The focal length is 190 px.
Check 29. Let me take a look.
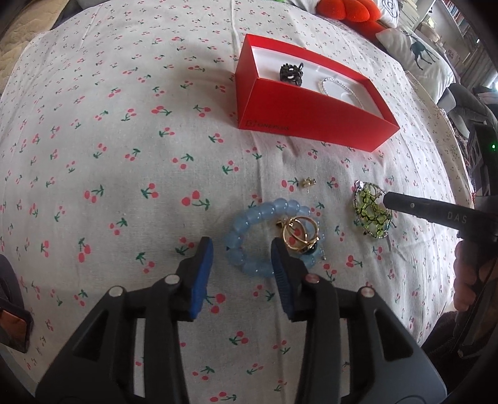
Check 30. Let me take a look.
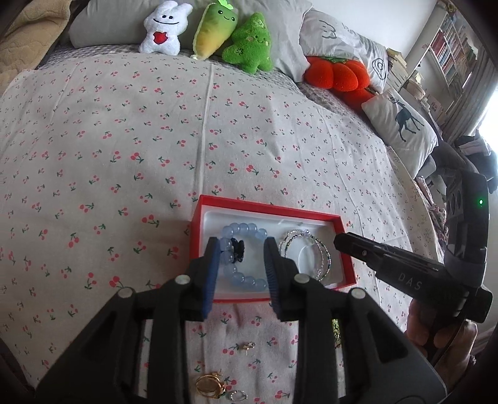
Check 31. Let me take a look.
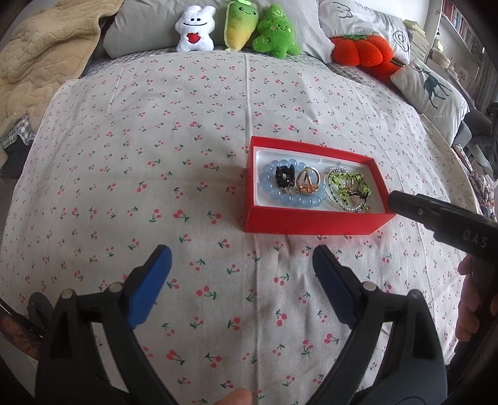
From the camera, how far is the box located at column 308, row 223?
18 centimetres.
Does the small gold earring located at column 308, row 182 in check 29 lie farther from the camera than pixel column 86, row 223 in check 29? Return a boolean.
true
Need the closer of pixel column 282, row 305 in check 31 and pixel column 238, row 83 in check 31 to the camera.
Going with pixel column 282, row 305 in check 31.
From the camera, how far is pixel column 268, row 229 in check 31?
Depth: 20 centimetres.
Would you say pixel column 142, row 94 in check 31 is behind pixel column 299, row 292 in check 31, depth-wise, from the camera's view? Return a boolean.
true
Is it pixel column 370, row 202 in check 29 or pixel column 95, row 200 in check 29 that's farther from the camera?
That's pixel column 370, row 202 in check 29.
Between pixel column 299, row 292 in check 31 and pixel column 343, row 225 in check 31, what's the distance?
They're about 9 centimetres apart.
